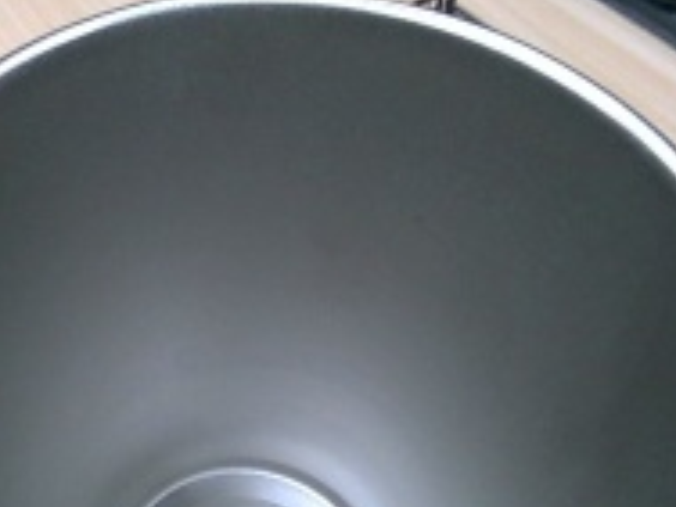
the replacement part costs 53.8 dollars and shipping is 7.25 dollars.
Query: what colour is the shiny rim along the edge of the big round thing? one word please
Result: silver
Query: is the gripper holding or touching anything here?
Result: i can't see any gripper fingers in view, so i can't tell whether it's holding or touching anything.
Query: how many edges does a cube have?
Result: twelve edges
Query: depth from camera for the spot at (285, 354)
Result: 121 millimeters
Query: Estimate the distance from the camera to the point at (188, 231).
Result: 102 millimeters
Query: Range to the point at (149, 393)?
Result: 115 millimeters
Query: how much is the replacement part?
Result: the replacement part costs 53.8 dollars.
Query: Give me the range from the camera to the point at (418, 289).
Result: 106 millimeters
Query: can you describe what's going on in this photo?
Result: it's a blurry close-up of a large, smooth, round object that fills most of the view, with a bright edge and a smaller round part near the bottom. a bit of pale surface shows in the top corners, along with something dark at the top right.
